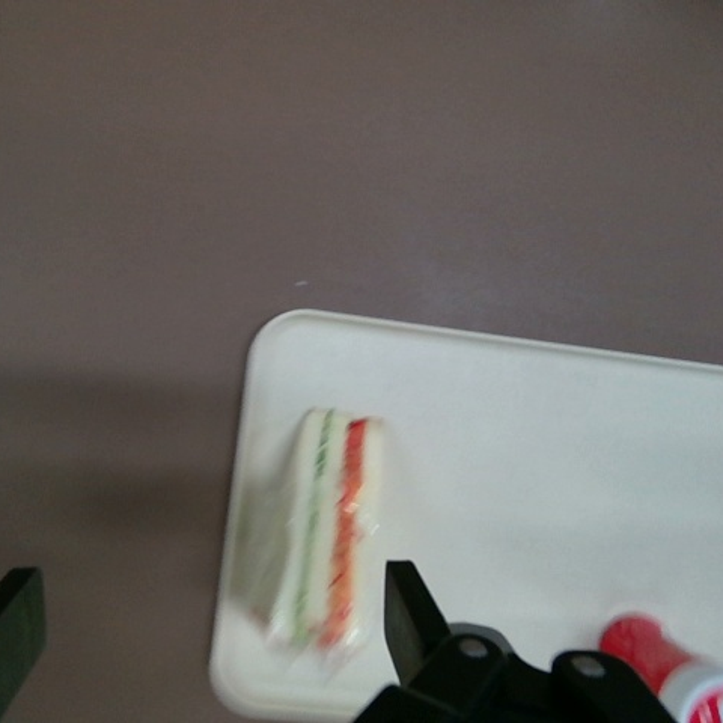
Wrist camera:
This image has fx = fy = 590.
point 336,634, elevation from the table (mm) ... 103
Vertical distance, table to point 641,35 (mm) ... 0
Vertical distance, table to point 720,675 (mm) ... 79
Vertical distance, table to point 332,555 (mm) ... 77
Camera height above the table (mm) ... 383
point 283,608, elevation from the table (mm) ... 89
